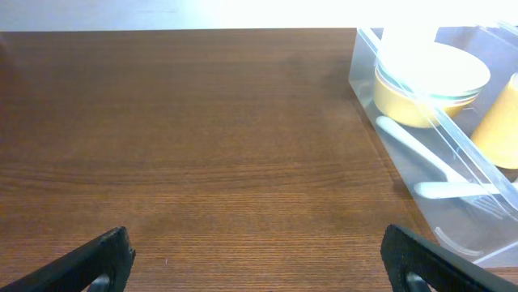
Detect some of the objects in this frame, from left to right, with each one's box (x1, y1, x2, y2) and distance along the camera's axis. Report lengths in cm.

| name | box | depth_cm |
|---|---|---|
| clear plastic bin | [349, 23, 518, 268] | 19.2 |
| yellow bowl | [374, 67, 476, 128] | 28.6 |
| white plastic fork | [376, 116, 511, 219] | 18.1 |
| yellow cup | [471, 73, 518, 169] | 27.7 |

